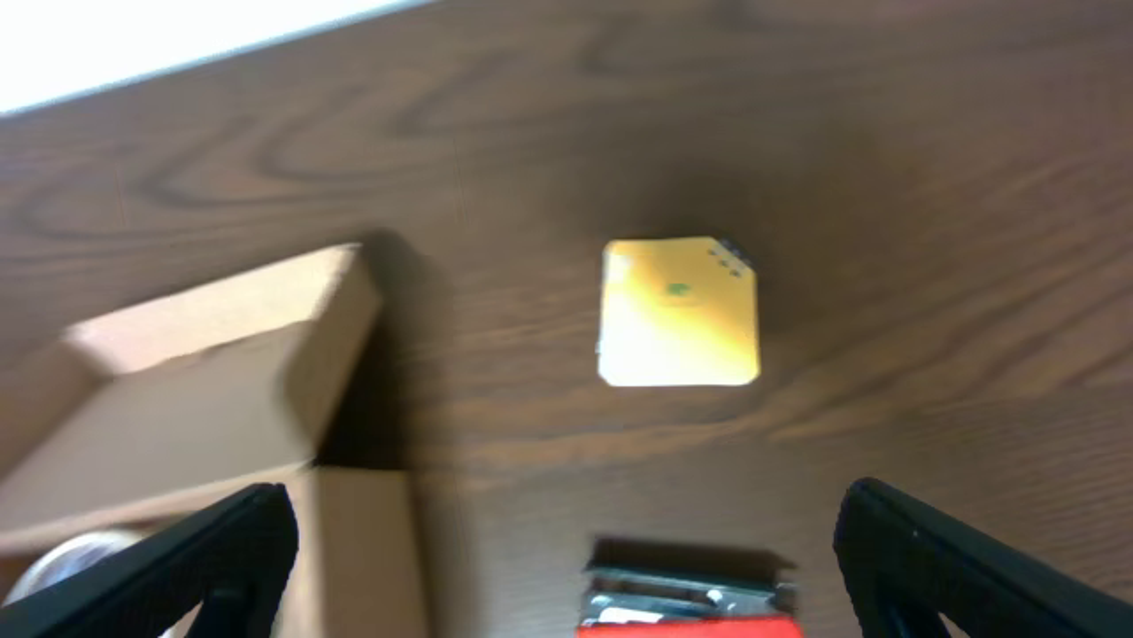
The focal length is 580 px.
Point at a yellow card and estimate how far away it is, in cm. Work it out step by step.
Location: (678, 339)
Opposite edges: (602, 311), (755, 311)
Span in the image = 755 - 602 = 153 px
Real span ≈ 8.1 cm
Distance = focal length * real span / span in the image = 580 * 8.1 / 153 = 30.7 cm
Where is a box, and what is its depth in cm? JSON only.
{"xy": [167, 408], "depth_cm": 30.8}
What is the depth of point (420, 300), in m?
0.356
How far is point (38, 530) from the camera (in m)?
0.252
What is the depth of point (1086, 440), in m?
0.277
